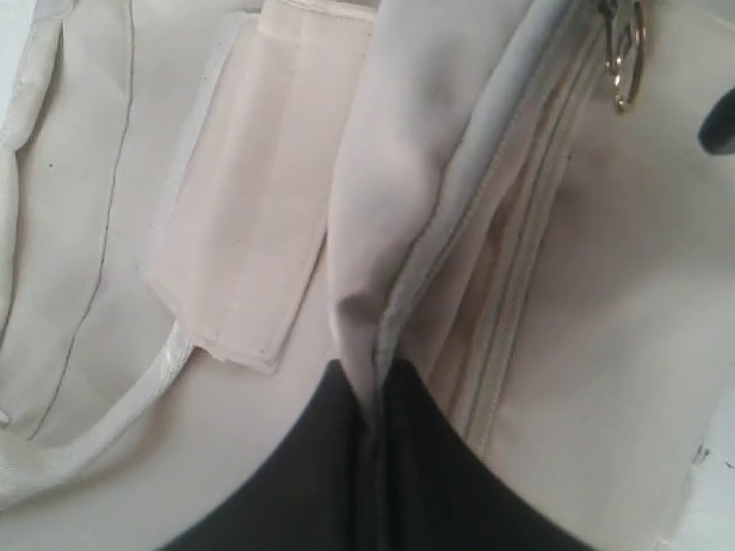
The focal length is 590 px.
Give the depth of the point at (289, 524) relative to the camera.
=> 3 inches
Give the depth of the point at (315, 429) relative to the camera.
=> 4 inches
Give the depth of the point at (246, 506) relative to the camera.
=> 3 inches
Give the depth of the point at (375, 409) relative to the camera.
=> 4 inches
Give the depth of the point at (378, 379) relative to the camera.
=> 4 inches
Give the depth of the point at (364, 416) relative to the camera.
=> 4 inches
